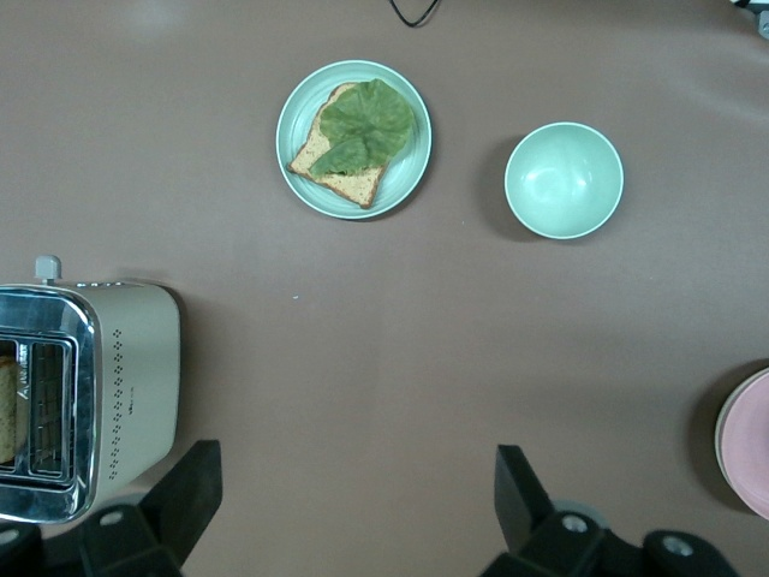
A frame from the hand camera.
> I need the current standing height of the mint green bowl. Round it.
In this pose, the height of the mint green bowl is 4 cm.
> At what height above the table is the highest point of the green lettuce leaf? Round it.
Measured up from the table, the highest point of the green lettuce leaf is at 4 cm.
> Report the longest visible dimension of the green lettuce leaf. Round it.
The span of the green lettuce leaf along its longest direction is 14 cm.
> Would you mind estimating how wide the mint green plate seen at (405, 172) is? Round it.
Measured across, the mint green plate seen at (405, 172) comes to 20 cm.
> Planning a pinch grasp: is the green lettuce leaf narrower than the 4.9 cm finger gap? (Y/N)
N
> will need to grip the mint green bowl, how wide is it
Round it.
The width across the mint green bowl works out to 13 cm.
